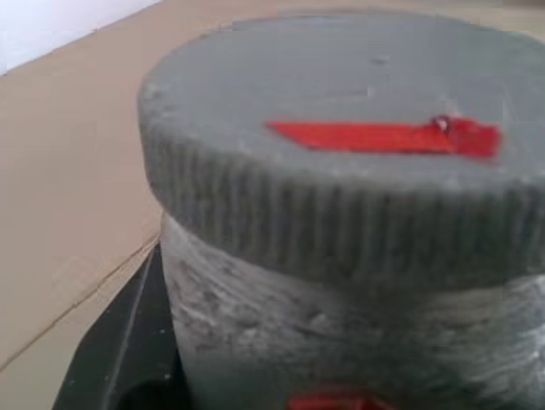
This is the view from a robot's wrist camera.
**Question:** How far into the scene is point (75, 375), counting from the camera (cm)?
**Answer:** 6.1 cm.

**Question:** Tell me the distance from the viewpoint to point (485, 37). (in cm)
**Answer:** 6.8 cm.

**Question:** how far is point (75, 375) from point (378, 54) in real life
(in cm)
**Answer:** 5.0 cm.

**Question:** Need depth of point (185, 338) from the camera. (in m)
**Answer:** 0.061 m.

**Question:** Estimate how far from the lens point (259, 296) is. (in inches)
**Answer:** 2.2 in.

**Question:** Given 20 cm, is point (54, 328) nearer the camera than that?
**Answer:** Nope.

